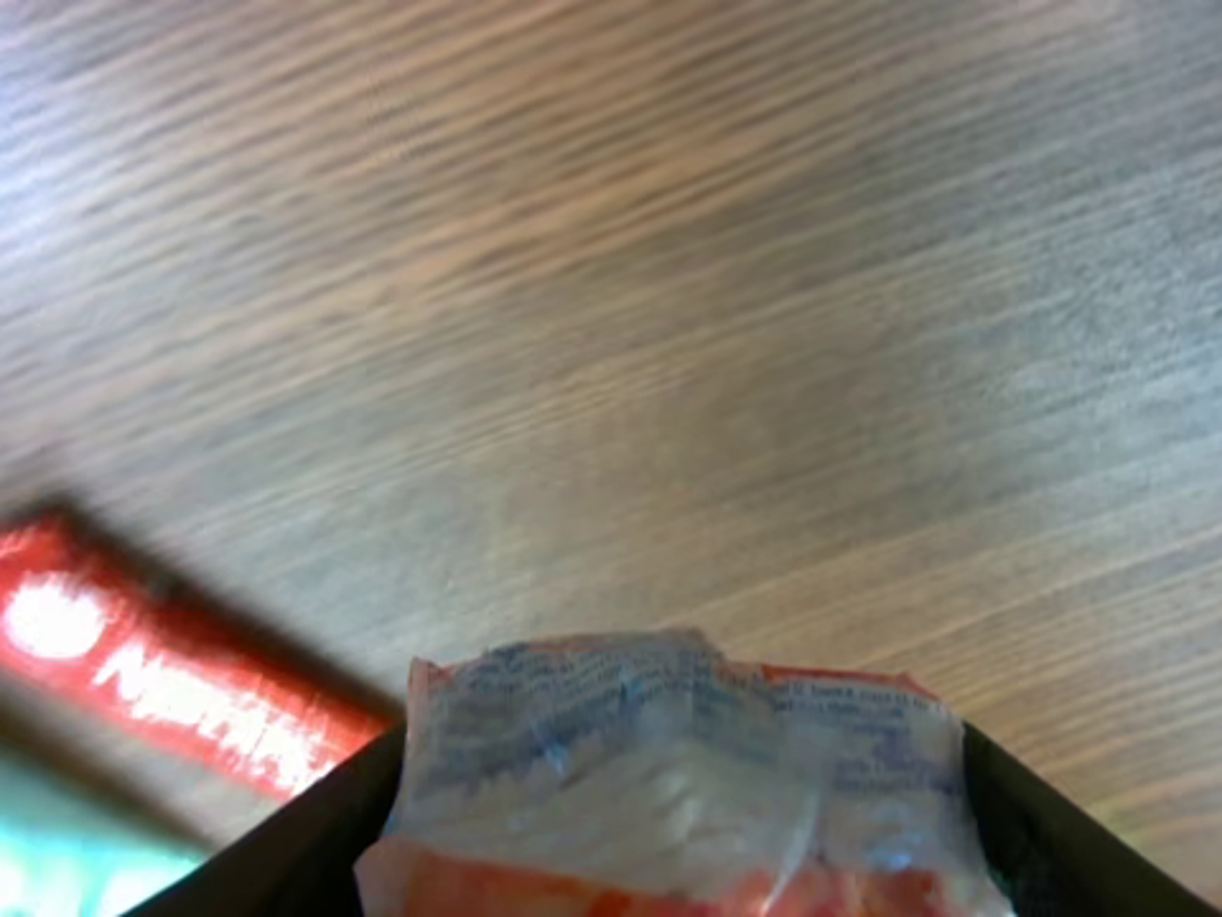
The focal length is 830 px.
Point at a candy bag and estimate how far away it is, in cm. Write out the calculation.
Location: (650, 778)
Endpoints: (403, 774), (961, 774)
Apparent size = 961 − 403 = 558 px
Physical size ≈ 5.1 cm
Distance from the camera = focal length × physical size / apparent size = 830 × 5.1 / 558 = 7.6 cm
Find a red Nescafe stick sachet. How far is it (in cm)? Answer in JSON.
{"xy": [39, 607], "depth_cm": 14.9}
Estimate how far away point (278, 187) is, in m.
0.129
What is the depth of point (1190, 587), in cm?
21.3
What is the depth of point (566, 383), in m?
0.154
